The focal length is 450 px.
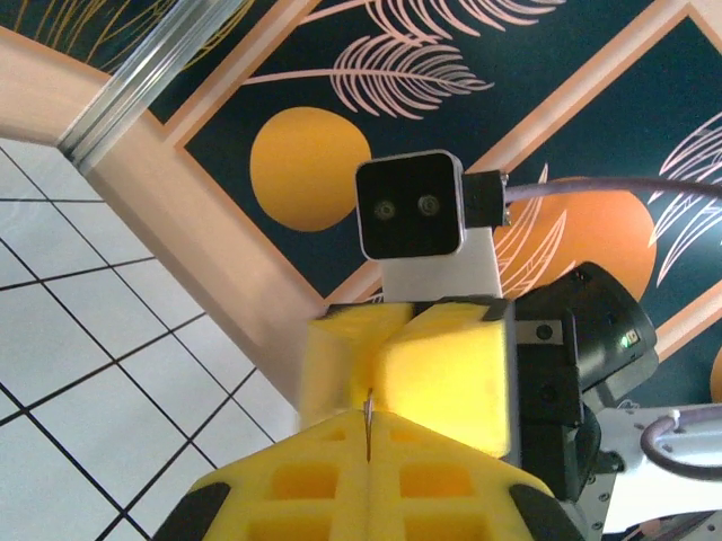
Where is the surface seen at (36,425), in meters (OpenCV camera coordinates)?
(-0.226, 0.107, 0.309)

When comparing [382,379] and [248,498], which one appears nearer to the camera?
[248,498]

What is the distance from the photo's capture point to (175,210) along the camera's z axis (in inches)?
26.55

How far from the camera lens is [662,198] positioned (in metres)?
0.604

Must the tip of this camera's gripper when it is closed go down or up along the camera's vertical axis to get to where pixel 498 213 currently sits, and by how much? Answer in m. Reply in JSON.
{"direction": "up", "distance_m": 0.059}

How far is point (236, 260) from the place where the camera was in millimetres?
677

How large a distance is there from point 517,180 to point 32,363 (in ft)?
1.917

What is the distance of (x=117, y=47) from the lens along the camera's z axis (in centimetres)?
57.8

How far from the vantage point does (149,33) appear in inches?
23.57

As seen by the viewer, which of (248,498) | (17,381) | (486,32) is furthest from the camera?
(486,32)

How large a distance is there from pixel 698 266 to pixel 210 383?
2.175ft

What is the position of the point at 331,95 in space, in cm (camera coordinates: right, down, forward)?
(-3.9, -25.1, 62.7)

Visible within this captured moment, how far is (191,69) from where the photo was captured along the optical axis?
640 millimetres

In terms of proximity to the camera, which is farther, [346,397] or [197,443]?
[197,443]

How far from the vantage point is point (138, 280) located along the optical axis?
1.729ft

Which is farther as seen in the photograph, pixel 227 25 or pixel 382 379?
pixel 227 25

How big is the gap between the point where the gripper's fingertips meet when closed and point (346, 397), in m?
0.010

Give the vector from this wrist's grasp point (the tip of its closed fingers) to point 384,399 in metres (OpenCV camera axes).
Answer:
(0.004, -0.007, 0.003)

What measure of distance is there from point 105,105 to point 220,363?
407mm

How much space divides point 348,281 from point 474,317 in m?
0.546

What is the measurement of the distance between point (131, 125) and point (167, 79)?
9.0 centimetres

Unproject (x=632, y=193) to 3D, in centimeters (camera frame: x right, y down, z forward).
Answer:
(37.5, -10.9, 60.7)

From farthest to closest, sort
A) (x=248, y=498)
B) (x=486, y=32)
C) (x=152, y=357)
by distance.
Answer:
(x=486, y=32) → (x=152, y=357) → (x=248, y=498)

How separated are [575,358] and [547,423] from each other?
0.026m

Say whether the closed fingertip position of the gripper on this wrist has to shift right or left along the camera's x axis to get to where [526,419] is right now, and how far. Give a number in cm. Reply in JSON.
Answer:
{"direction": "right", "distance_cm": 5.8}

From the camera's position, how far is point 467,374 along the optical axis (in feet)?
0.345

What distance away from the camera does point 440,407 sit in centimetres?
10.1
